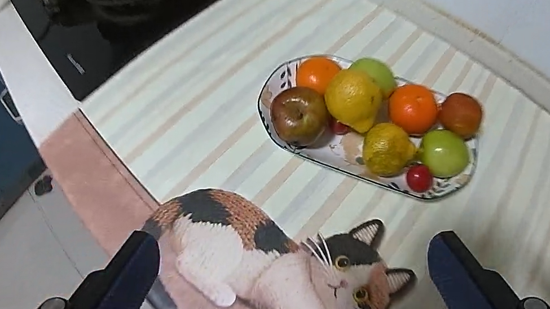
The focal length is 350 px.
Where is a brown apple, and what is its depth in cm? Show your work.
Location: (300, 116)
Opposite edges: (291, 87), (308, 144)
Apparent span = sqrt((308 - 291)^2 + (144 - 87)^2) = 59 px
Actual span: about 6.4 cm
Distance = focal length * actual span / apparent span = 350 * 6.4 / 59 = 38.0 cm
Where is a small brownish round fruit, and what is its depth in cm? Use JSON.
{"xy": [460, 114], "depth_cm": 36.0}
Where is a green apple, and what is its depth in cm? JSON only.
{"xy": [444, 154], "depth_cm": 35.2}
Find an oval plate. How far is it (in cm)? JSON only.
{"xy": [334, 151], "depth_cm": 40.3}
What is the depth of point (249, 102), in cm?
45.0
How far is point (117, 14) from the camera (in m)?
0.541
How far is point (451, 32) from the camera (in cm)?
49.6
